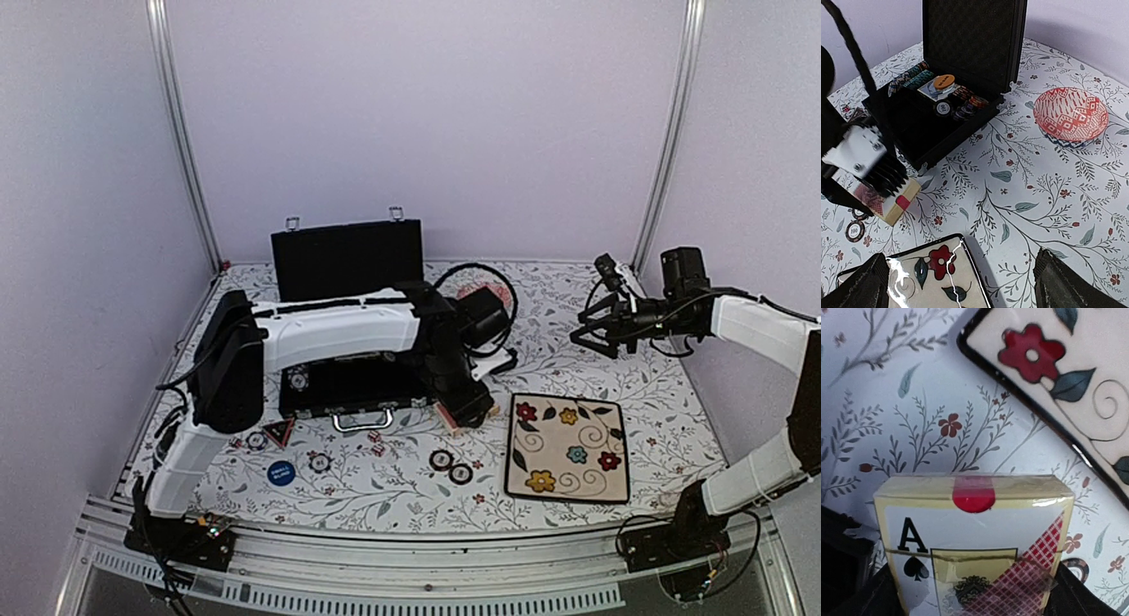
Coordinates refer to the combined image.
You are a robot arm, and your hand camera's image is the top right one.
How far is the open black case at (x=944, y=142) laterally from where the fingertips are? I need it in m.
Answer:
0.023 m to the left.
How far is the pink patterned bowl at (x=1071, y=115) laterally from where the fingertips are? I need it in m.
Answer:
0.190 m to the right.
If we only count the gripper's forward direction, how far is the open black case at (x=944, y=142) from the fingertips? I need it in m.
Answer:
~0.259 m.
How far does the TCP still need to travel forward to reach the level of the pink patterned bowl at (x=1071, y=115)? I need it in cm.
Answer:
~26.7 cm.
